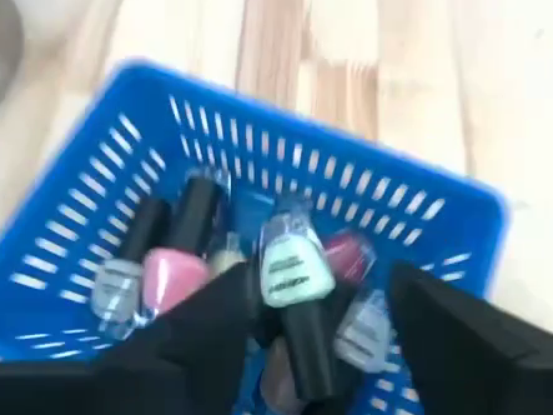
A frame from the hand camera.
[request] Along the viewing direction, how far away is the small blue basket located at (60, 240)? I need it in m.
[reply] 0.153
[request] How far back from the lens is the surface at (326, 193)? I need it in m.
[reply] 0.174
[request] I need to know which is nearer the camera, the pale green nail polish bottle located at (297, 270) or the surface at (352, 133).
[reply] pale green nail polish bottle located at (297, 270)
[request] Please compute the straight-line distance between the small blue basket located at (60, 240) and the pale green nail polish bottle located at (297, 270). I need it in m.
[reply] 0.090
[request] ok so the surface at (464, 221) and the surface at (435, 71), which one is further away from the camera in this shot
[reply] surface at (435, 71)
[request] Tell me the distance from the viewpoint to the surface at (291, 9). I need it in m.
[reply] 0.244
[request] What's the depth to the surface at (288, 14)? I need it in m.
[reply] 0.243
